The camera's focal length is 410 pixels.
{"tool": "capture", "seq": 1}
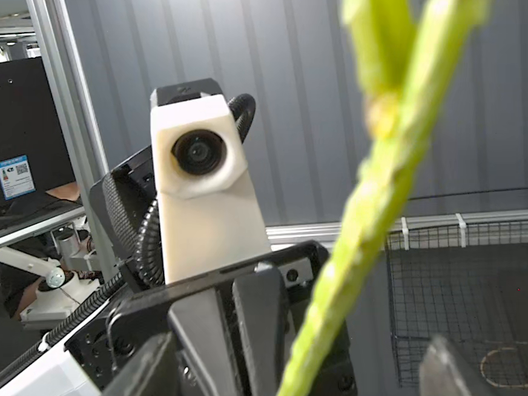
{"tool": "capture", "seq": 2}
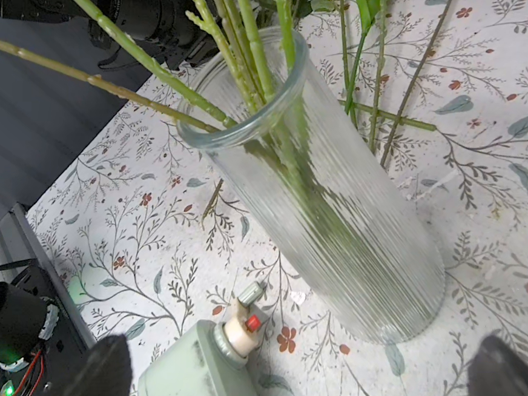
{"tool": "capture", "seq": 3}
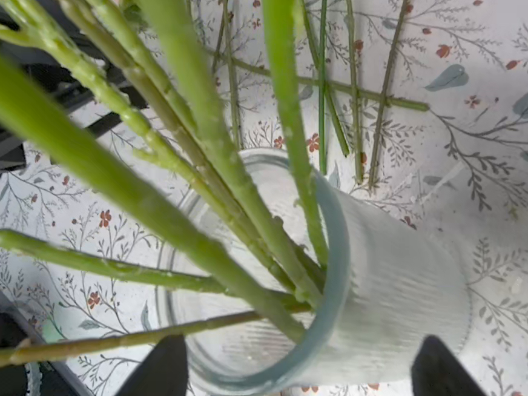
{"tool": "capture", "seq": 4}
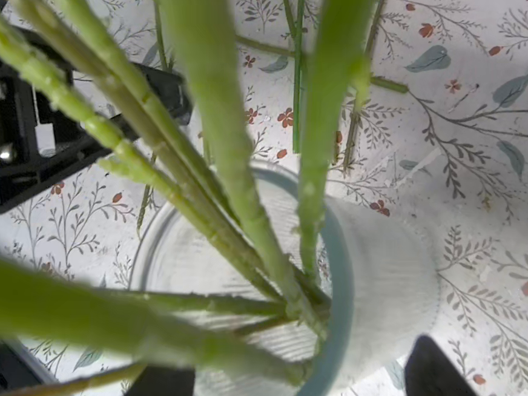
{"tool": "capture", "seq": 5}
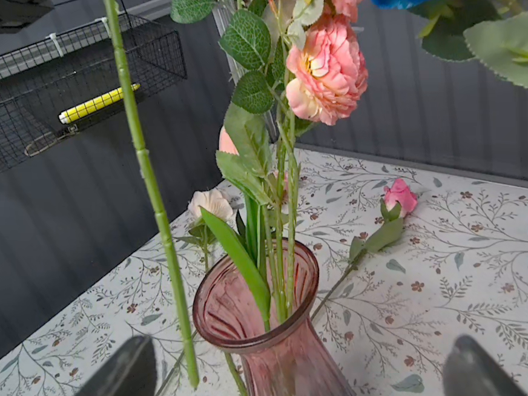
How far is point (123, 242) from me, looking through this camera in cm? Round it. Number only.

87

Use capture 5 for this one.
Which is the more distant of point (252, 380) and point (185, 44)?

point (185, 44)

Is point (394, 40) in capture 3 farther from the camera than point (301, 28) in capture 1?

No

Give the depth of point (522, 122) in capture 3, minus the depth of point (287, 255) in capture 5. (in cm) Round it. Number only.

-8

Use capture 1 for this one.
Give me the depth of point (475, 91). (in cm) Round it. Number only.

48

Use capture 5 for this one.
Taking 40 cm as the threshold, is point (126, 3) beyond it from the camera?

Yes

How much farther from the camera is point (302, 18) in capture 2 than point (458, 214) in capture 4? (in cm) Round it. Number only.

29

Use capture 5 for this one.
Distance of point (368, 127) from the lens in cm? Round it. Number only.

83

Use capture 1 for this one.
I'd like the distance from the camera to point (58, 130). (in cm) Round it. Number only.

74

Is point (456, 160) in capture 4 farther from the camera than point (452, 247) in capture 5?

No

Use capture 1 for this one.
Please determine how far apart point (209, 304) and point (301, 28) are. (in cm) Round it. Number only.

42

